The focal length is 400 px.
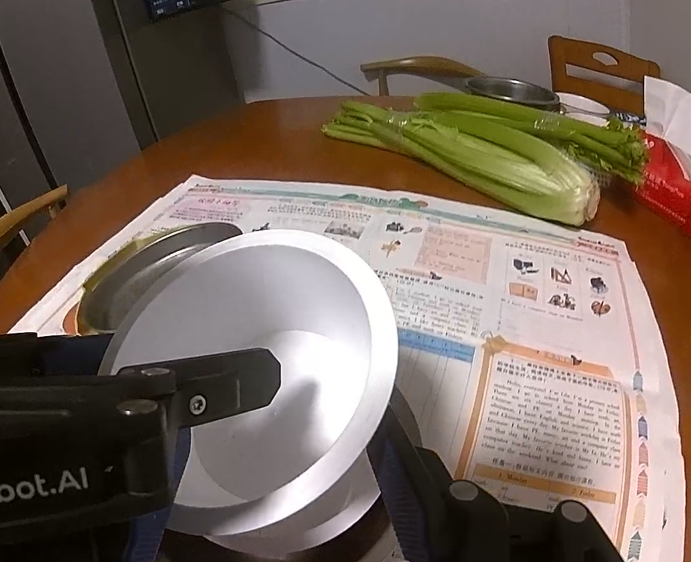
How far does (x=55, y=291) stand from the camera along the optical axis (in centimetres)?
34.1

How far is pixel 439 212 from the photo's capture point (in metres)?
0.39

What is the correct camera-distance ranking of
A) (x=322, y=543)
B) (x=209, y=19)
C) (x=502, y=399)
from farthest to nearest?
(x=209, y=19), (x=502, y=399), (x=322, y=543)

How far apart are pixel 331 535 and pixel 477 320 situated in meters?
0.19

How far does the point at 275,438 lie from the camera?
0.450 feet

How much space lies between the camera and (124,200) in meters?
0.49

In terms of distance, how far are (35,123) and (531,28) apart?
1695mm

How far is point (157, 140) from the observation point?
1.00 m

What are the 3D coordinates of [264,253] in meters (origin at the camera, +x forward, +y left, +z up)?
(0.144, 0.030, 0.010)

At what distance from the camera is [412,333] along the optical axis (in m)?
0.27

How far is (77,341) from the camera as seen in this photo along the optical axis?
4.77 inches

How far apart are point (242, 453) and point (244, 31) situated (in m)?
1.56

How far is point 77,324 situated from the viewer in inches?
9.56

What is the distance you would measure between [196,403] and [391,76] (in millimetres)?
1461

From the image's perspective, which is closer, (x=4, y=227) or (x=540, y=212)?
(x=540, y=212)

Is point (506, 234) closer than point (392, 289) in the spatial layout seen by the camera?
No

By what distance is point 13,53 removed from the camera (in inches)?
28.55

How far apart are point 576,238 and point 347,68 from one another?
1246 millimetres

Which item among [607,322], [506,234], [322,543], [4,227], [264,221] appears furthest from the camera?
[4,227]

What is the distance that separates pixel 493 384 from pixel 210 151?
541mm

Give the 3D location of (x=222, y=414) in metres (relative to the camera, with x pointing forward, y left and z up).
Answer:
(0.097, 0.032, -0.036)

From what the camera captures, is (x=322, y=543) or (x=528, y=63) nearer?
(x=322, y=543)

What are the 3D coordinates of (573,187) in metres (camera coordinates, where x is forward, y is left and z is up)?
(0.329, -0.223, 0.092)
